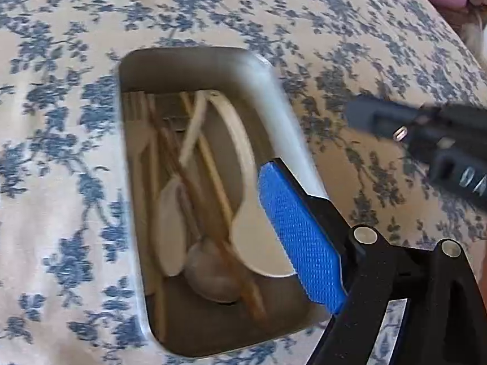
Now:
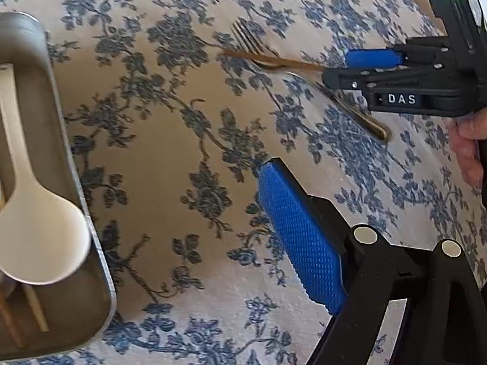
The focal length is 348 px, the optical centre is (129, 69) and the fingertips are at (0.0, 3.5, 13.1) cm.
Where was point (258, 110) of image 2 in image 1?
[391, 155]
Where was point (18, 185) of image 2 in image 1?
[248, 197]
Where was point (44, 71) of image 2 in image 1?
[256, 104]
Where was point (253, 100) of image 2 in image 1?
[388, 147]
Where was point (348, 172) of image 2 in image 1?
[443, 208]
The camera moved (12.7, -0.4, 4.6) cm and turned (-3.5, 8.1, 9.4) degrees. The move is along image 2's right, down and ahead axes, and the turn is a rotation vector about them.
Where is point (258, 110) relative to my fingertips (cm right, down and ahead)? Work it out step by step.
In image 1: (391, 155)
Lens distortion: too large to triangulate
Depth ≈ 25.4 cm
Right of the camera ≈ 9.9 cm
Down from the camera ≈ 3.1 cm
From the fingertips = (right, down, depth) − fingertips = (9.9, 3.1, 25.4) − (0.0, 3.5, 13.1) = (9.9, -0.4, 12.3) cm
Is that point where the fingertips would close? no
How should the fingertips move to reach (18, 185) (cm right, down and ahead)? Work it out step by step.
In image 1: (248, 197)
Lens distortion: too large to triangulate
Depth ≈ 19.0 cm
Right of the camera ≈ -6.5 cm
Down from the camera ≈ 6.8 cm
From the fingertips = (right, down, depth) − fingertips = (-6.5, 6.8, 19.0) − (0.0, 3.5, 13.1) = (-6.5, 3.3, 5.9) cm
Is that point where the fingertips would close? no
